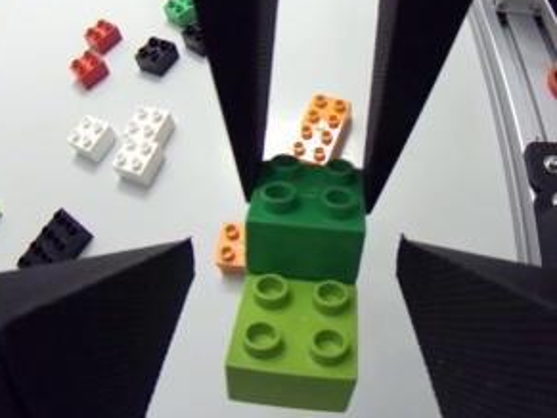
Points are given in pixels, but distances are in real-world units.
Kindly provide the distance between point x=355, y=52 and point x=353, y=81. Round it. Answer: 4 cm.
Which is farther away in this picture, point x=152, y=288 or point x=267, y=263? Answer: Point x=267, y=263.
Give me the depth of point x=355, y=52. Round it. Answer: 38 cm.
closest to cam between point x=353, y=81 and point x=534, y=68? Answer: Point x=534, y=68.
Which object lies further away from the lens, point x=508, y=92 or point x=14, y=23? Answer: Point x=14, y=23.
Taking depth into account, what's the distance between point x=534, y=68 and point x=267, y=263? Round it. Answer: 31 cm.
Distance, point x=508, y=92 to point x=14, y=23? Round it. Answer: 62 cm.
